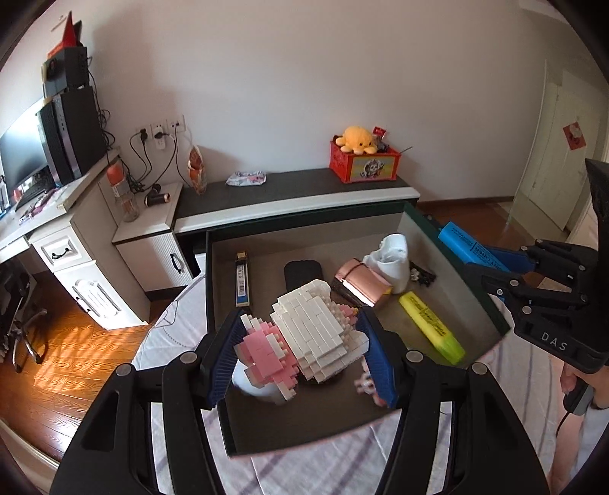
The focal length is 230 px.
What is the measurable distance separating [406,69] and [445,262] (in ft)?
4.31

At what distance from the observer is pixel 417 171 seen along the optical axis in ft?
4.75

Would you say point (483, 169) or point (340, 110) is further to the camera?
point (483, 169)

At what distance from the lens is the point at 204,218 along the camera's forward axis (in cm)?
90.1

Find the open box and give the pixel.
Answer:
[216, 304]

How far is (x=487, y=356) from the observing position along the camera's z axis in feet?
0.57

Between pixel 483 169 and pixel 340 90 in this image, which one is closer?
pixel 340 90

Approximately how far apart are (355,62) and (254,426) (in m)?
1.36

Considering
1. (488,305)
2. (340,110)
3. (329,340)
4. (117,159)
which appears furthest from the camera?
(340,110)

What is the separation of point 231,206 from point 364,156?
0.66 m

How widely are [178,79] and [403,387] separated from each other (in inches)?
46.97

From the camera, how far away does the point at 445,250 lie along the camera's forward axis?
254mm

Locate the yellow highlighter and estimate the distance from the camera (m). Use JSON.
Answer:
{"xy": [432, 327], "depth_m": 0.213}

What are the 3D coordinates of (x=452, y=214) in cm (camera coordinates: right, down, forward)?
(133.5, -31.8, 171.3)

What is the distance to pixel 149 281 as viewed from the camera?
0.97m

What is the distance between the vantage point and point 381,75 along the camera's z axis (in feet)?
3.10

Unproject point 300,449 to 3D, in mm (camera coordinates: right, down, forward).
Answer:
(1, 168, 146)

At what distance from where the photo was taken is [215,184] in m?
1.10

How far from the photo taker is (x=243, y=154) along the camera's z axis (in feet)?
3.58
